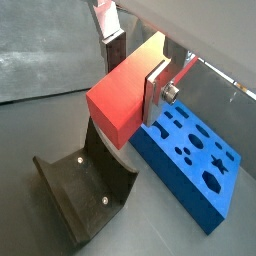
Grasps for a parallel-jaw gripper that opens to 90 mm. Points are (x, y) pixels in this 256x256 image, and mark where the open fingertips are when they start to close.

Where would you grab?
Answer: [[42, 214], [71, 193]]

